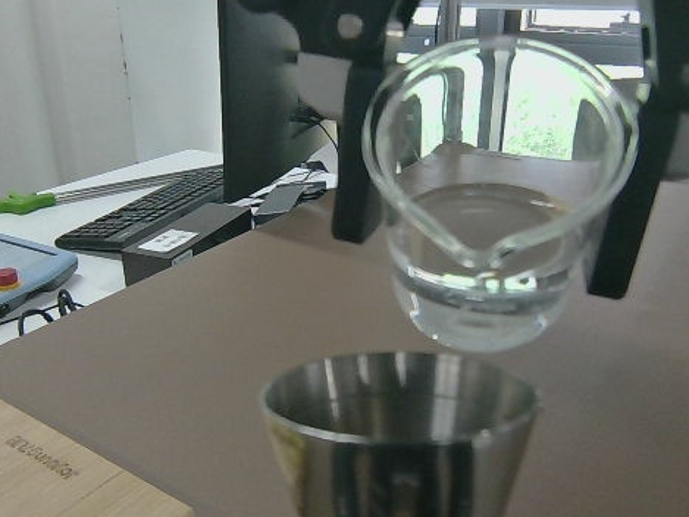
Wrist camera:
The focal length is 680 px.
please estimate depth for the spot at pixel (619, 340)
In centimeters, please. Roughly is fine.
~64 centimetres.

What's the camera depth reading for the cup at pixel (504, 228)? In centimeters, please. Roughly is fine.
~13 centimetres.

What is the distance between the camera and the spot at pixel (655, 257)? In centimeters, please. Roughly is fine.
~82 centimetres.

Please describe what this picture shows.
A gripper with dark fingers holds a clear spouted vessel of clear liquid above a shiny metal cup, with a brown tabletop, a wooden board, a black keyboard, a dark monitor and windows also in view.

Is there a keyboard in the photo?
Yes, a black keyboard.

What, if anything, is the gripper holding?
The gripper is holding a clear glass beaker containing a clear liquid.

